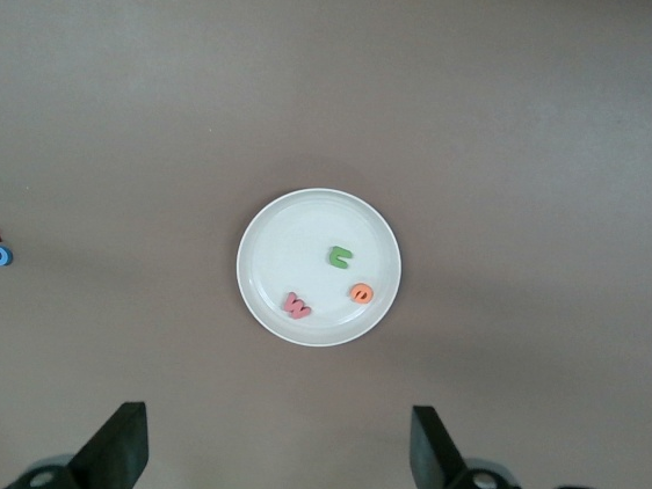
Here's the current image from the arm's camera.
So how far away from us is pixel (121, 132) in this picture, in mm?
530 millimeters
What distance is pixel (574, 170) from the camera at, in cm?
54.4 centimeters
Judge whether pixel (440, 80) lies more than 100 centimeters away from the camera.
No
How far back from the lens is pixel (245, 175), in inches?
21.4 inches
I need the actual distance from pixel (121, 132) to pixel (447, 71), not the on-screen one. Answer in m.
0.389 meters
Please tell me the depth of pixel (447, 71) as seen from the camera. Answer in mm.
519 millimeters
